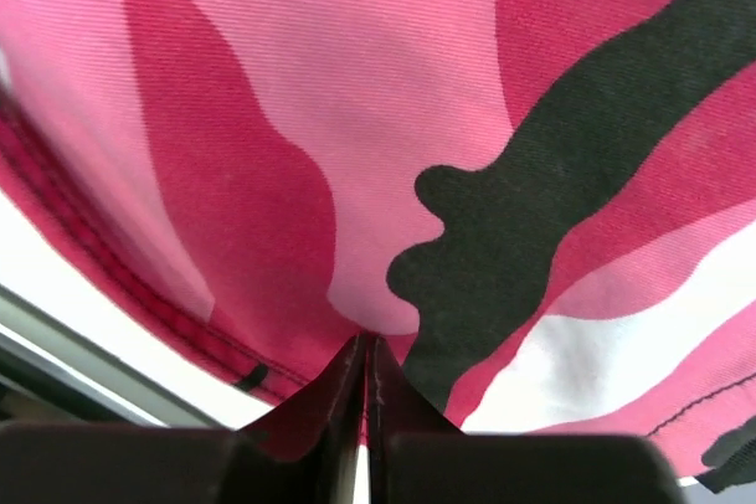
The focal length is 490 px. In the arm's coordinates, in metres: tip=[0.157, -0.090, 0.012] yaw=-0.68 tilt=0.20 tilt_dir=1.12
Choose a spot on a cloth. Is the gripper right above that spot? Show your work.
Cloth: at (354, 108)
Going straight down, the gripper lands at: (358, 318)
Error right in the picture: about 0.002 m
Error up in the picture: about 0.068 m
Picture right, in the arm's axes = (cos(yaw), sin(yaw)) = (cos(-0.68), sin(-0.68)) = (0.778, -0.629)
Picture up, in the arm's axes = (-sin(yaw), cos(yaw)) = (0.629, 0.778)
Move = error right * picture right + error up * picture up = 0.002 * (0.778, -0.629) + 0.068 * (0.629, 0.778) = (0.044, 0.052) m
Goal = tip + move = (0.157, -0.090) + (0.044, 0.052) = (0.201, -0.038) m
Distance to move = sqrt(0.044^2 + 0.052^2) = 0.068 m
Lined up (within 0.02 m)? 0.068 >= 0.02, so no
